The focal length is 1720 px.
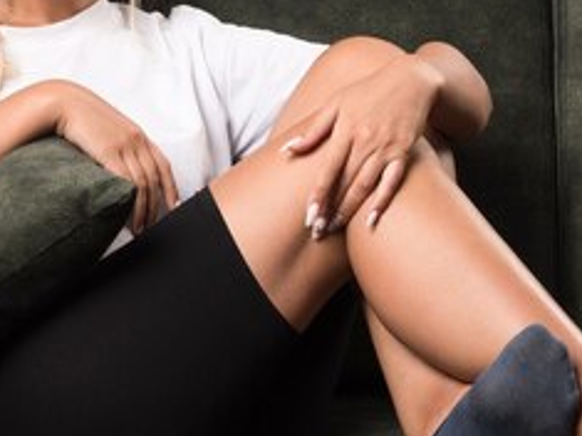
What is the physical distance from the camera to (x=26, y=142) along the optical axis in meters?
1.67

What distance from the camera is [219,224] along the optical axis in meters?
1.64

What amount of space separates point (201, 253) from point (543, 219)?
0.55m

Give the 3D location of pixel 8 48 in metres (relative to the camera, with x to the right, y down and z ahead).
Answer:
(-0.32, -0.19, 1.95)

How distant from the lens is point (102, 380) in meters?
1.61

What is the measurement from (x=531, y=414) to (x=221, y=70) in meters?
0.63

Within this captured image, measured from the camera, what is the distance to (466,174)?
79.9 inches

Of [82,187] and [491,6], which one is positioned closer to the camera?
[82,187]

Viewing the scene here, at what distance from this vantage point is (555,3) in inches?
81.7

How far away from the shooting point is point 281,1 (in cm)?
205

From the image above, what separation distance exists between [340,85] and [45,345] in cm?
42

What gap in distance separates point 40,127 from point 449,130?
0.45m

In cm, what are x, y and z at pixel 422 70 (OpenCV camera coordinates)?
(13, -15, 175)

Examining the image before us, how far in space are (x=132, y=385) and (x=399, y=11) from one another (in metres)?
0.66

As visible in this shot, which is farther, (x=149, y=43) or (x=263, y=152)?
(x=149, y=43)

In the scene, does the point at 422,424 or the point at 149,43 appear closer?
the point at 422,424

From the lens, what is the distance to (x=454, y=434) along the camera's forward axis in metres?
1.58

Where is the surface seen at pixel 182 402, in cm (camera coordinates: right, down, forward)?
(-10, 17, 162)

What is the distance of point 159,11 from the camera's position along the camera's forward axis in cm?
206

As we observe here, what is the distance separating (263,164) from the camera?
1649mm

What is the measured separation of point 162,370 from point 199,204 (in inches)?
6.4
